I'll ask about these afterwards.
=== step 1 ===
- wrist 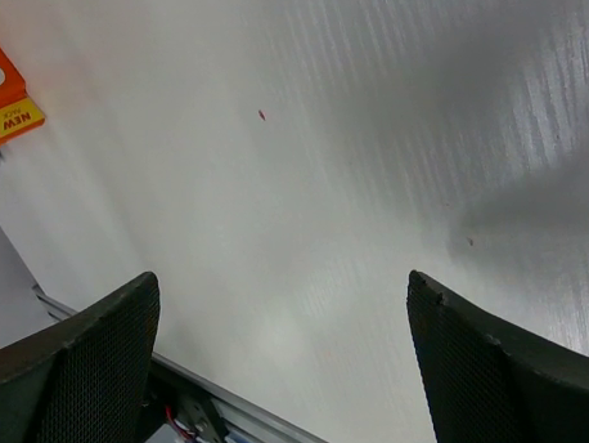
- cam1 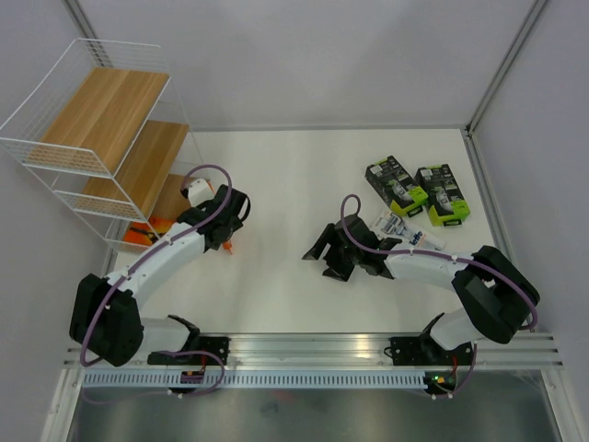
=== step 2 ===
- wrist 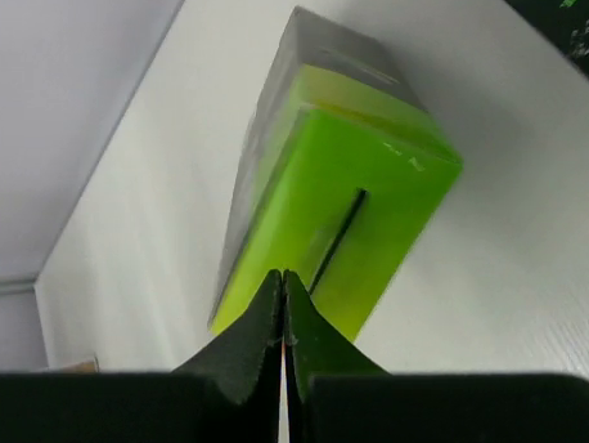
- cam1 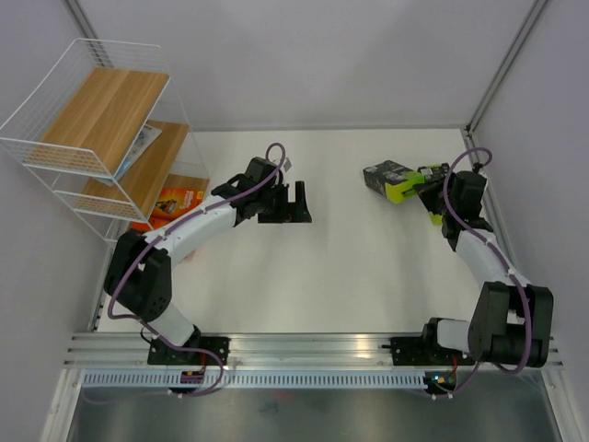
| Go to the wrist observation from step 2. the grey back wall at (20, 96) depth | 56.4 centimetres |
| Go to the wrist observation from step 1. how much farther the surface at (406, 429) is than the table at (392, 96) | 9.3 centimetres |
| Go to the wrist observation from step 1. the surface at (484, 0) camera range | 10.9 centimetres |
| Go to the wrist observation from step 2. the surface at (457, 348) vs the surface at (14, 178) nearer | The surface at (457, 348) |
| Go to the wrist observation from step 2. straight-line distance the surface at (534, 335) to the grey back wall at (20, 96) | 57.1 centimetres |
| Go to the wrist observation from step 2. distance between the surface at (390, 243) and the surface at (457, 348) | 13.2 centimetres |
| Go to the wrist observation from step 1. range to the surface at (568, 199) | 12.1 centimetres |
